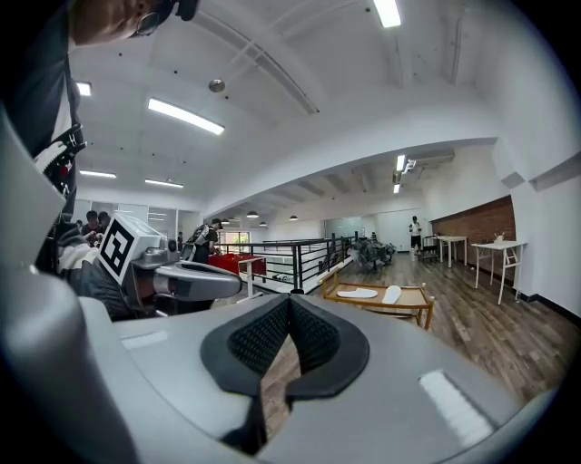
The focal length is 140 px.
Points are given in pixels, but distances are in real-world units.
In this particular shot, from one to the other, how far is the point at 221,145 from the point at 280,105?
6.725ft

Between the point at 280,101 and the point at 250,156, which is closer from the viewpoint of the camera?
the point at 280,101

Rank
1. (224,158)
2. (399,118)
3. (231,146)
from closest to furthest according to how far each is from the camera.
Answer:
(399,118) → (231,146) → (224,158)

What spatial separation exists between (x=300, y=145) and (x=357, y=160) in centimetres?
117.0

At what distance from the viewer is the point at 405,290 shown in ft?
2.409

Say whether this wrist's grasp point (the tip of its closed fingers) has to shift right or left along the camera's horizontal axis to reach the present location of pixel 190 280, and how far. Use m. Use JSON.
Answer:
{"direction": "left", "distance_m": 0.101}

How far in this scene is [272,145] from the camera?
2834 mm

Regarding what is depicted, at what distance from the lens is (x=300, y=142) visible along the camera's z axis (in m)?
2.385

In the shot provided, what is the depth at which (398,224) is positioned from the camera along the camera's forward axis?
16.947 feet

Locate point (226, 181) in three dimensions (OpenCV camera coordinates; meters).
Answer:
(-2.090, -1.455, 4.094)

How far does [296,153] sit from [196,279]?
2731 mm

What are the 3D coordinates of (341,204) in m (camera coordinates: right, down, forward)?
(2.303, -0.989, 5.889)

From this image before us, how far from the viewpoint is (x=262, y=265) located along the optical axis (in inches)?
94.26

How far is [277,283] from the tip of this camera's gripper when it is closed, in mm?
2862

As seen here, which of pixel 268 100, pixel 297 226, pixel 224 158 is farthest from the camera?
pixel 297 226

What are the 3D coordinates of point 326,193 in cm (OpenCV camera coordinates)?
(157.1, -144.6, 580.8)

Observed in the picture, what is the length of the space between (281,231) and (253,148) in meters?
3.478

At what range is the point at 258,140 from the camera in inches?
123.84

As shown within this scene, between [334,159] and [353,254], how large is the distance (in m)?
2.564

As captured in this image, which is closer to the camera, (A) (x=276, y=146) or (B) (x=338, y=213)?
(A) (x=276, y=146)

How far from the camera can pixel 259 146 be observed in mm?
3121

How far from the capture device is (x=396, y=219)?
5.217m

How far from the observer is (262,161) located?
303.0 centimetres

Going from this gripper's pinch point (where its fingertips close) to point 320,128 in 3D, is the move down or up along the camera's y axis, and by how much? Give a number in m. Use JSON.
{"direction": "up", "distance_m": 1.811}

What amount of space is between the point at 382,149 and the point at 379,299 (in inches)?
72.19

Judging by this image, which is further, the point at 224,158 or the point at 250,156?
the point at 224,158

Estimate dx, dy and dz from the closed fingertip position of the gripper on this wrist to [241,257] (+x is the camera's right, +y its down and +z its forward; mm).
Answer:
(-859, 510, 2208)
